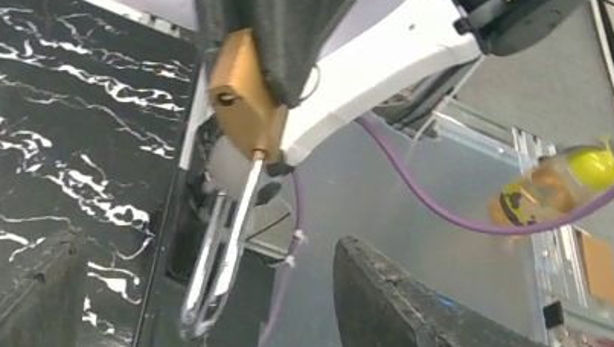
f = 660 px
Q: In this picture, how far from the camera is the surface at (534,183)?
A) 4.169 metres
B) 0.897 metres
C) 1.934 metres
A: B) 0.897 metres
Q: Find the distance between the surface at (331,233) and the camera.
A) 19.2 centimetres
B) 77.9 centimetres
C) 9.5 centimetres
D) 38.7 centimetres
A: B) 77.9 centimetres
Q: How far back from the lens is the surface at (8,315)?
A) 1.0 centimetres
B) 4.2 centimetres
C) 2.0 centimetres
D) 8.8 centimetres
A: D) 8.8 centimetres
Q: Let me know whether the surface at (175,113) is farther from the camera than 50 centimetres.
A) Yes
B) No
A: A) Yes
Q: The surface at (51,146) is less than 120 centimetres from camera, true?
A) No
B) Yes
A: B) Yes
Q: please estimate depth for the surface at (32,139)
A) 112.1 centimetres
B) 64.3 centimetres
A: B) 64.3 centimetres
